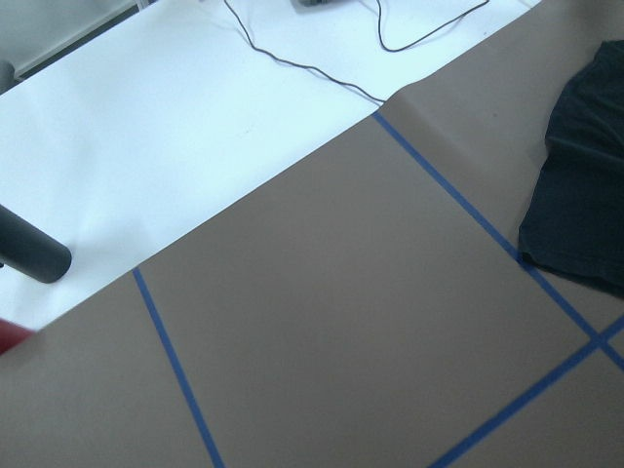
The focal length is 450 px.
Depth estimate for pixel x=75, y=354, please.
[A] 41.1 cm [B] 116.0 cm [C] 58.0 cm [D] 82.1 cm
C
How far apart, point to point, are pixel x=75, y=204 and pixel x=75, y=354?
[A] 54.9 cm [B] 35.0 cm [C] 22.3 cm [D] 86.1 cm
B
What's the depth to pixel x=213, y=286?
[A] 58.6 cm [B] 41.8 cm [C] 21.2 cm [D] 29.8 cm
A
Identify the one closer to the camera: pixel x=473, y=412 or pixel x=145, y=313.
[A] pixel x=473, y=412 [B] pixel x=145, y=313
A
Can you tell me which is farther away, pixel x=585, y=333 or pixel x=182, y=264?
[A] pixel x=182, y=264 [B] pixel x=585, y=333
A
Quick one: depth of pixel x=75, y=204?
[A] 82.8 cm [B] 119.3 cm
A
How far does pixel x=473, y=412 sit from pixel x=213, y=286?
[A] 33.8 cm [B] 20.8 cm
A
